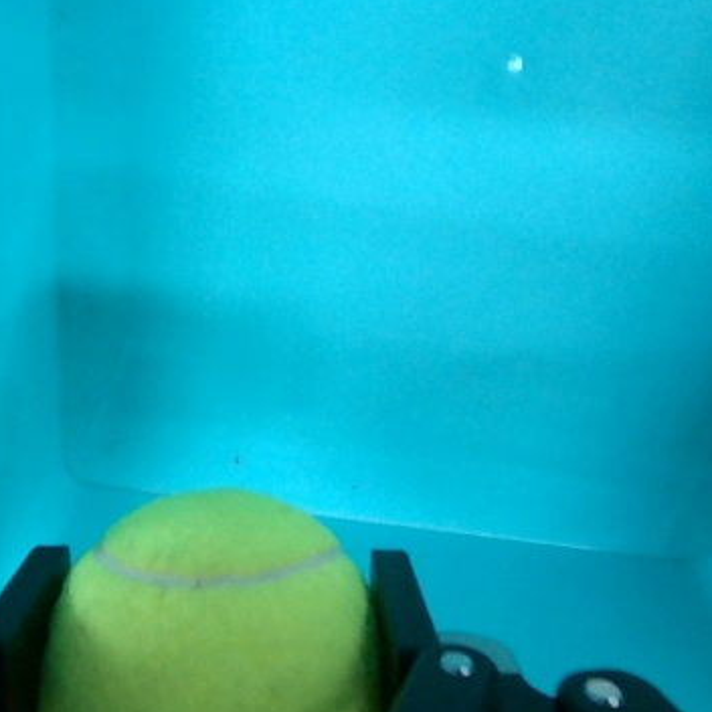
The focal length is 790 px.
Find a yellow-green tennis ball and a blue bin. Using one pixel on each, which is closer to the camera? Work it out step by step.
Yellow-green tennis ball: pixel (211, 652), depth ≈ 11.8 cm
Blue bin: pixel (429, 179), depth ≈ 20.8 cm
Comparison: 11.8 < 20.8
Closer: yellow-green tennis ball
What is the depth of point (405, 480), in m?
0.26
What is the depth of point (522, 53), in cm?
19.1
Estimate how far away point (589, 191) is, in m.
0.21
